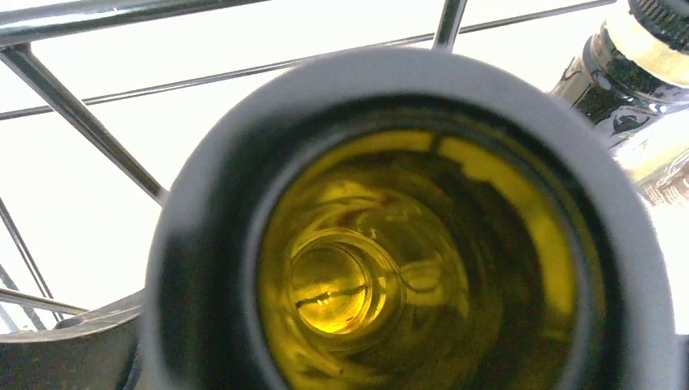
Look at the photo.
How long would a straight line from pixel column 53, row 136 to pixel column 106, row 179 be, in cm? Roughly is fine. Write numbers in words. four centimetres
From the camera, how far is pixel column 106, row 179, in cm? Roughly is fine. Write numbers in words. twenty-six centimetres
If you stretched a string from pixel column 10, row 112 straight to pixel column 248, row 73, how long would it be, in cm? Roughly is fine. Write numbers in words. sixteen centimetres
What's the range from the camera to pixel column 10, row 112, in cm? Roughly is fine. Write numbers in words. twenty-three centimetres
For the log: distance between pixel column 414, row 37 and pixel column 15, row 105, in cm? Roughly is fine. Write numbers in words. twenty-eight centimetres
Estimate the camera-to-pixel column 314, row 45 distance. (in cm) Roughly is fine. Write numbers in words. twenty-five centimetres
